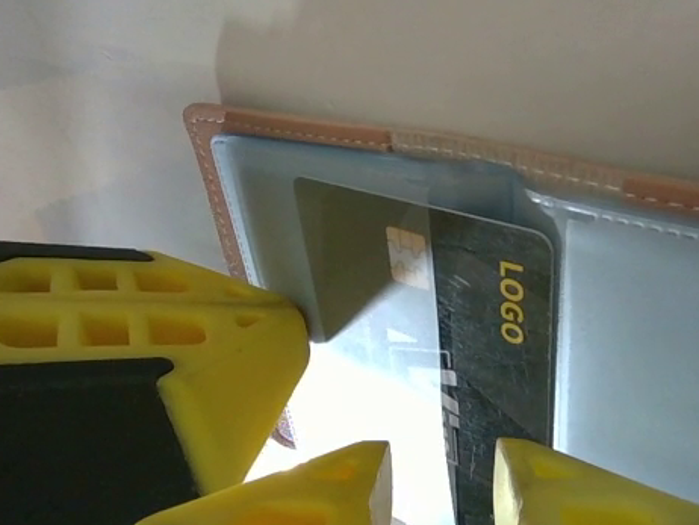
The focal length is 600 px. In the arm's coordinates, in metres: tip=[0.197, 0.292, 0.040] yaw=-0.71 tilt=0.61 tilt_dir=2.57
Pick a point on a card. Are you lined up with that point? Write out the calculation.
Card: at (484, 318)
Where the gripper would land if lowered vertically: (519, 381)
Error right in the image ≈ -0.008 m
Error up in the image ≈ 0.011 m
Image right, in the arm's axes = (cos(yaw), sin(yaw)) = (cos(-0.71), sin(-0.71)) = (0.758, -0.652)
Image up, in the arm's axes = (-sin(yaw), cos(yaw)) = (0.652, 0.758)
Move = error right * image right + error up * image up = -0.008 * (0.758, -0.652) + 0.011 * (0.652, 0.758) = (0.001, 0.014) m
Goal = tip + move = (0.197, 0.292) + (0.001, 0.014) = (0.198, 0.306) m
Length of the move = sqrt(0.001^2 + 0.014^2) = 0.014 m
Lined up (within 0.02 m)? 0.014 < 0.02, so yes
